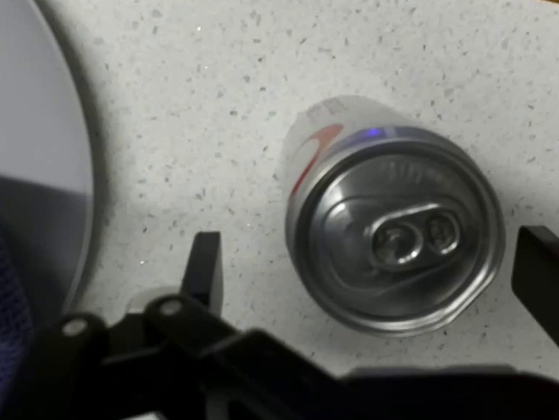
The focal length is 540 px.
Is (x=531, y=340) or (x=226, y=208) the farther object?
(x=531, y=340)

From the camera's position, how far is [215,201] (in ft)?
0.80

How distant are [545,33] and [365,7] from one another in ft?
0.25

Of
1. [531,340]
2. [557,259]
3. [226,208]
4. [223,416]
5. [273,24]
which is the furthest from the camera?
[531,340]

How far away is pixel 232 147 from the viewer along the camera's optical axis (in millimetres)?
238

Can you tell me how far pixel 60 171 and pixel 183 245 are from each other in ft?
0.21

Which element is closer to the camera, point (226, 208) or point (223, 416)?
point (223, 416)

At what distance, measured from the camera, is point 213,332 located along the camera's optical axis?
0.341 ft

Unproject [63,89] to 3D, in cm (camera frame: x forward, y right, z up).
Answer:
(21.5, -8.6, 4.8)

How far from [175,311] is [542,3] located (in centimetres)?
20.1

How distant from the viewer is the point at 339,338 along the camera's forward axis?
0.874 feet

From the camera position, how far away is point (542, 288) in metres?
0.14

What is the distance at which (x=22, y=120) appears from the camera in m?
0.22

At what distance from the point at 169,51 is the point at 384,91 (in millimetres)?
93

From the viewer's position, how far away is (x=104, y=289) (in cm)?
25.6

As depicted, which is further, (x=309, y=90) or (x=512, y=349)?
(x=512, y=349)

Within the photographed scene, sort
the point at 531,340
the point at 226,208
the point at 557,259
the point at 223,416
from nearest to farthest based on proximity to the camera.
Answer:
the point at 223,416
the point at 557,259
the point at 226,208
the point at 531,340

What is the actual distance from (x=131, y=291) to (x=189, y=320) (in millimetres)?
158

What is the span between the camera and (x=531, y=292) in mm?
152

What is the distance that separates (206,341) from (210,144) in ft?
0.48

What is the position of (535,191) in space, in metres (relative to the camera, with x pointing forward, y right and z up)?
(0.247, 0.115, 0.008)

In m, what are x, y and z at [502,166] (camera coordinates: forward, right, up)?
(0.243, 0.099, 0.019)

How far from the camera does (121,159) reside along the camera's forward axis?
0.24m
